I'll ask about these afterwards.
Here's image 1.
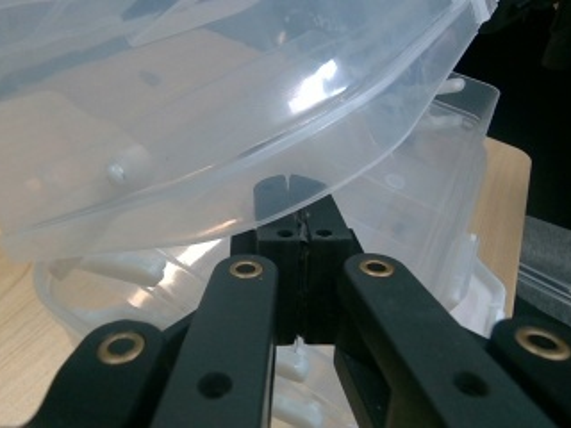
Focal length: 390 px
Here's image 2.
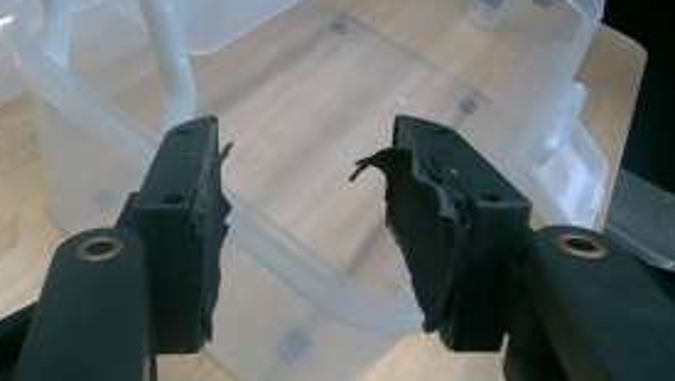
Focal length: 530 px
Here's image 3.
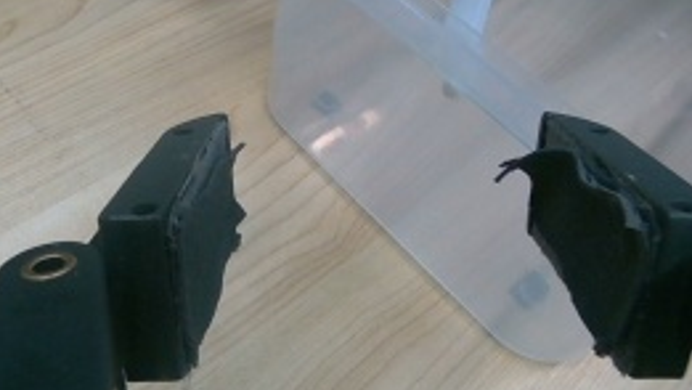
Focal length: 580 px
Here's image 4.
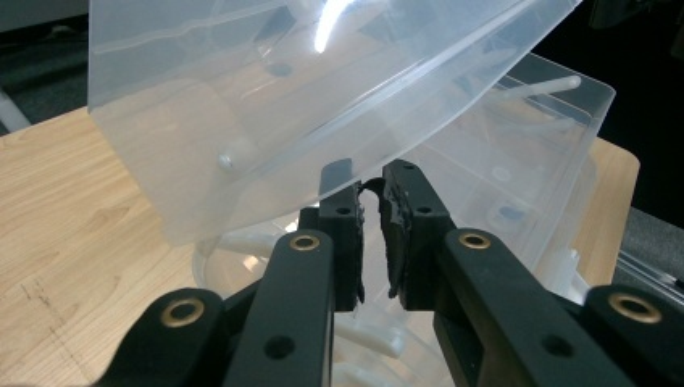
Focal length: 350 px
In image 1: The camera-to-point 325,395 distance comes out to 266 mm.
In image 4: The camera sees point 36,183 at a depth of 347 mm.
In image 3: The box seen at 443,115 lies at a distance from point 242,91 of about 111 mm.
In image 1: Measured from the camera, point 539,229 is 1520 mm away.
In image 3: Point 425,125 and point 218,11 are 146 mm apart.
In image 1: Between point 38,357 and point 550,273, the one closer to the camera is point 38,357.
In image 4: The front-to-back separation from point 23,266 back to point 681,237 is 1027 mm.
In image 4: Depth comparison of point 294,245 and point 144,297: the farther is point 144,297.
